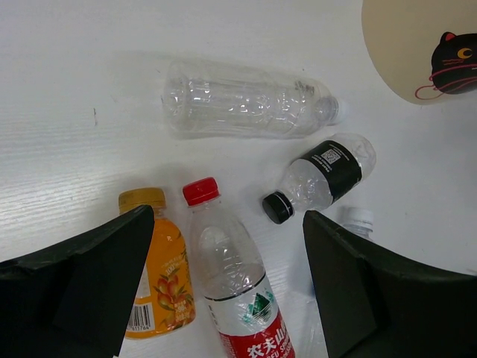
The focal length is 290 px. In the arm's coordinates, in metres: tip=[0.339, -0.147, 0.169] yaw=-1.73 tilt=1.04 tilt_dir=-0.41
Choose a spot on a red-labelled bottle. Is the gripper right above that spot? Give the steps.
Red-labelled bottle: at (235, 289)
Spot straight below the gripper: (173, 213)
Gap right in the picture ~ 0.046 m
Gap up in the picture ~ -0.065 m
Picture right, in the arm's axes = (cos(yaw), sin(yaw)) = (cos(-1.73), sin(-1.73)) = (-0.159, -0.987)
Picture up, in the arm's axes = (-sin(yaw), cos(yaw)) = (0.987, -0.159)
Move = gap right * picture right + gap up * picture up = 0.046 * (-0.159, -0.987) + (-0.065) * (0.987, -0.159) = (-0.071, -0.035) m
New position = tip + move = (0.339, -0.147) + (-0.071, -0.035) = (0.268, -0.182) m
Distance to move = sqrt((-0.071)**2 + (-0.035)**2) = 0.079 m
Lined up (within 0.02 m)? 0.079 >= 0.02, so no
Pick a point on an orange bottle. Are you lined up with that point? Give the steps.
Orange bottle: at (165, 307)
Spot straight below the gripper: (173, 213)
Gap right in the picture ~ -0.016 m
Gap up in the picture ~ -0.070 m
Picture right, in the arm's axes = (cos(yaw), sin(yaw)) = (cos(-1.73), sin(-1.73)) = (-0.159, -0.987)
Picture up, in the arm's axes = (-sin(yaw), cos(yaw)) = (0.987, -0.159)
Move = gap right * picture right + gap up * picture up = -0.016 * (-0.159, -0.987) + (-0.070) * (0.987, -0.159) = (-0.067, 0.027) m
New position = tip + move = (0.339, -0.147) + (-0.067, 0.027) = (0.272, -0.120) m
Distance to move = sqrt((-0.067)**2 + 0.027**2) = 0.072 m
Lined up (within 0.02 m)? 0.072 >= 0.02, so no
